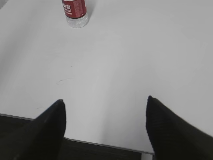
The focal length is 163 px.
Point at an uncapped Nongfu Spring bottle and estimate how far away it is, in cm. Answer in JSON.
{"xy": [75, 11], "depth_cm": 42.7}
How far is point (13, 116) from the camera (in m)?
0.340
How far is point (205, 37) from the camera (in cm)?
44.5
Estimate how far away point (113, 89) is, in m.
0.364
